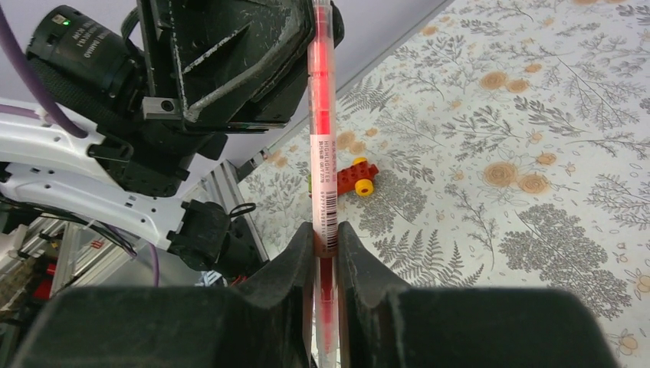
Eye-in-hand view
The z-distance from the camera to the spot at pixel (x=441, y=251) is 412 millimetres.
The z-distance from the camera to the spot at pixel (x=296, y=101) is 172 millimetres.
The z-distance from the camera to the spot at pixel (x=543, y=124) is 438 millimetres.
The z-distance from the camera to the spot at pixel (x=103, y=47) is 212 millimetres.
